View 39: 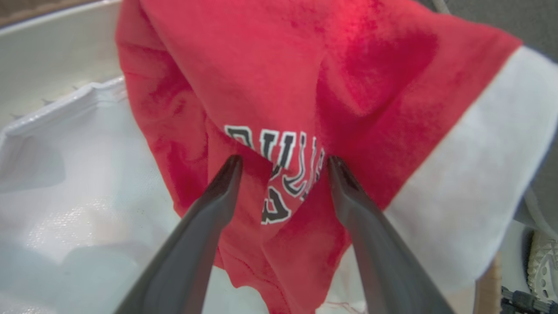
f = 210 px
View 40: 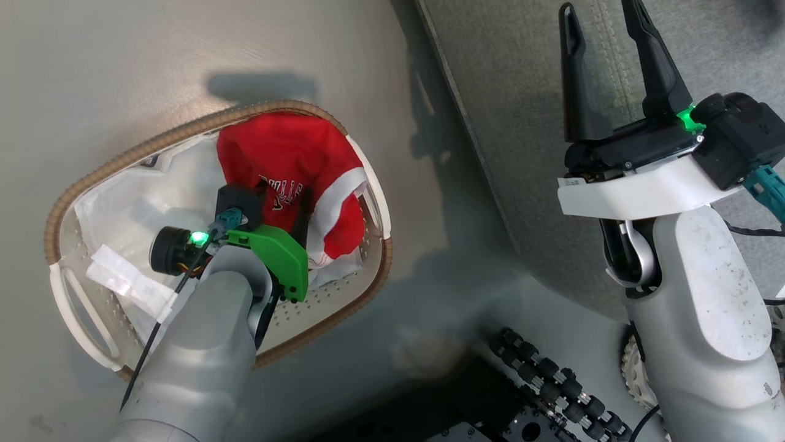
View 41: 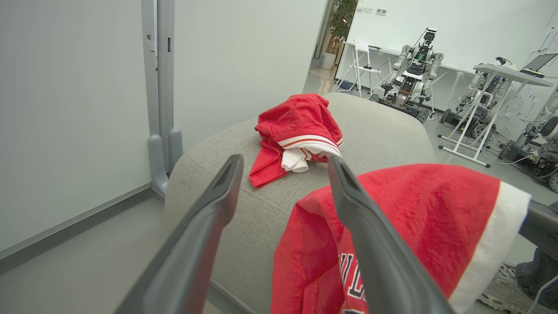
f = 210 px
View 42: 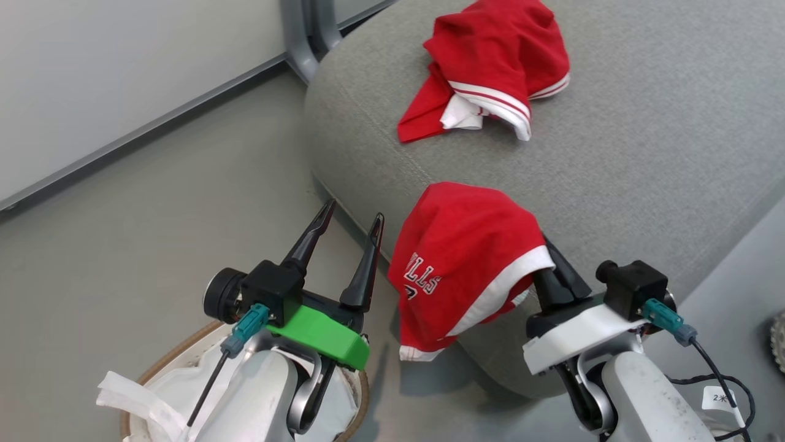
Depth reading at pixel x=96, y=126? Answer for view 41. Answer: It's about 46.3 cm away.
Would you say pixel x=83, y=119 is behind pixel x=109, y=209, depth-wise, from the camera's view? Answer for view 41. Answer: nope
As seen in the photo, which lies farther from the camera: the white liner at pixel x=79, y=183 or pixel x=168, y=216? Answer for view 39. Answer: It's pixel x=168, y=216.
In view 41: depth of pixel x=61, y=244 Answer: 49.4 cm.
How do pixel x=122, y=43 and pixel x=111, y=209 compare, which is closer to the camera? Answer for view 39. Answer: I'd say pixel x=122, y=43.
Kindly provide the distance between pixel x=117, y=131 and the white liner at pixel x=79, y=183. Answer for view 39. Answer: approx 4.1 cm
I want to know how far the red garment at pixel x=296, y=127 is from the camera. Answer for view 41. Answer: About 36.1 cm from the camera.
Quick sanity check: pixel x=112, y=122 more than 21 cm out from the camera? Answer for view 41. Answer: yep
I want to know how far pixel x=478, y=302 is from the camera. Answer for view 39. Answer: It's 11.0 cm away.
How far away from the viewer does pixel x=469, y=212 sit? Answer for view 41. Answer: It's 13.8 cm away.
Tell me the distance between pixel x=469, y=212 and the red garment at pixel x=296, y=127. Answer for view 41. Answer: It comes to 25.6 cm.
